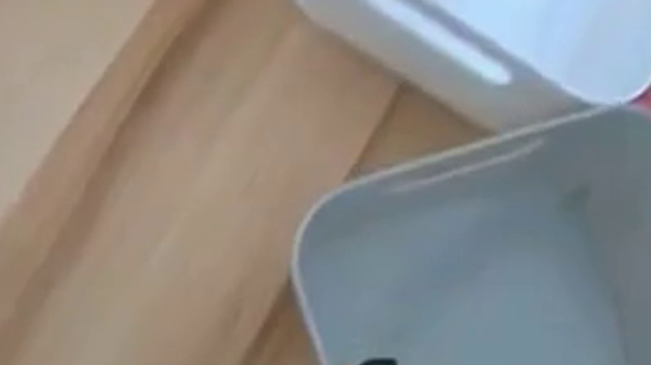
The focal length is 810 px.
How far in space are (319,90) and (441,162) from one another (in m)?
0.086

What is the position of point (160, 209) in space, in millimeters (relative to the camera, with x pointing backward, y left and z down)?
(-314, 58, 11)

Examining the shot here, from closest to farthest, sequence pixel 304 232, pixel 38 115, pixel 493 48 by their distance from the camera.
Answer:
pixel 304 232 → pixel 493 48 → pixel 38 115

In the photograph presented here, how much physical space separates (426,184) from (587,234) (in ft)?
0.308

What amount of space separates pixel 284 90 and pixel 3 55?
9.6 cm

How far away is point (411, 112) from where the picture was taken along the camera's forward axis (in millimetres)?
335

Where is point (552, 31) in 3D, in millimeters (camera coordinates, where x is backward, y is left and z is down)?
(-349, -100, -67)

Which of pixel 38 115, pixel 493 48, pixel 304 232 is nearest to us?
pixel 304 232

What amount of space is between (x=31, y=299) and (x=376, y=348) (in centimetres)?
12.1

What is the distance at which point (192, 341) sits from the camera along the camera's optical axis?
0.306 m

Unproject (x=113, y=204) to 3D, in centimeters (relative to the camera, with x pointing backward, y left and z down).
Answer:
(-31.2, 7.3, 0.9)

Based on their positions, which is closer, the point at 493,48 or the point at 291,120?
the point at 493,48

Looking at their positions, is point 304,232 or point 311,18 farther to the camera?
point 311,18

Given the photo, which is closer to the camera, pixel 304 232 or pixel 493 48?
pixel 304 232

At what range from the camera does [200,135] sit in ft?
1.055

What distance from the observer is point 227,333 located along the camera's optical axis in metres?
0.308

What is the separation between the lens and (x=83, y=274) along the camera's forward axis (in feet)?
1.003

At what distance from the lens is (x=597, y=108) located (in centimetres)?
25.7

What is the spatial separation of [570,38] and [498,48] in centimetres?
10.4

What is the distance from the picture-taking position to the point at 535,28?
0.348 metres

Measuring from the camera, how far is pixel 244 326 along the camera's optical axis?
30.9 centimetres

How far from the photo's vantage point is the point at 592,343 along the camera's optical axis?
1.059 ft

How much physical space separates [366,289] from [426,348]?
0.033 meters
